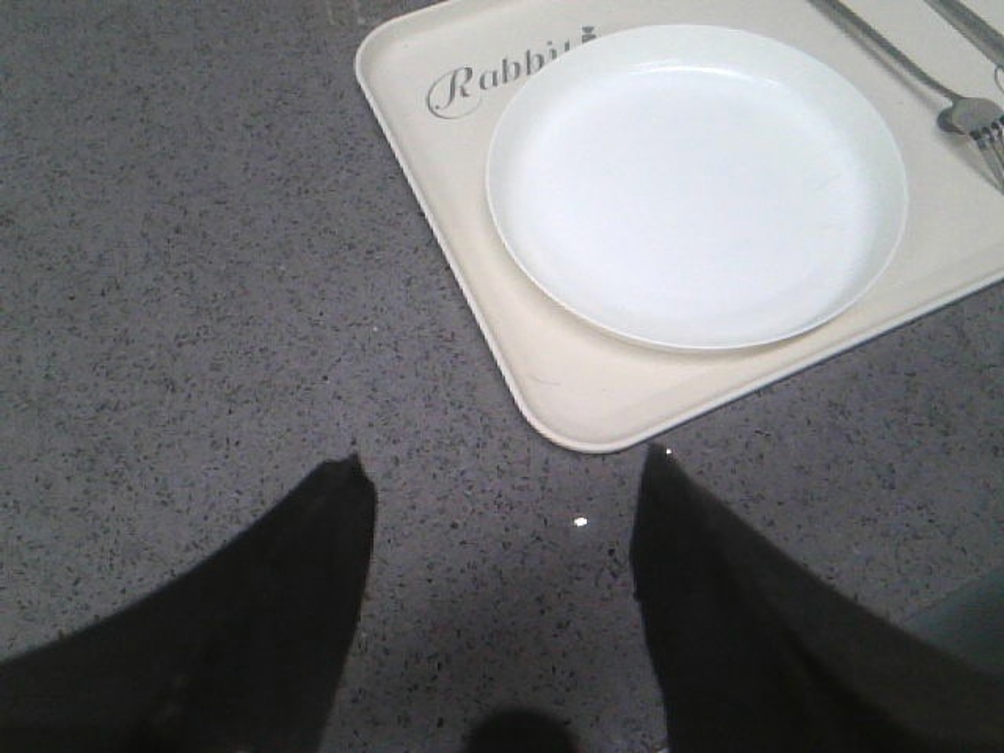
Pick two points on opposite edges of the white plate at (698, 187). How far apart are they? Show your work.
Physical span ≈ 18.5 cm
Edges: (487, 186), (905, 186)
Apparent span = 905 - 487 = 418 px
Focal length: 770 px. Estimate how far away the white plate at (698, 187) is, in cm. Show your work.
Depth = focal length × physical span / apparent span = 770 × 18.5 / 418 = 34.1 cm
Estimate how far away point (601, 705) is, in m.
0.262
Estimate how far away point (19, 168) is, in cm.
39.4
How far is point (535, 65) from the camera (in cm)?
40.7
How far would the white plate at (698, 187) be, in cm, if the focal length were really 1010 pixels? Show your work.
Depth = focal length × physical span / apparent span = 1010 × 18.5 / 418 = 44.7 cm
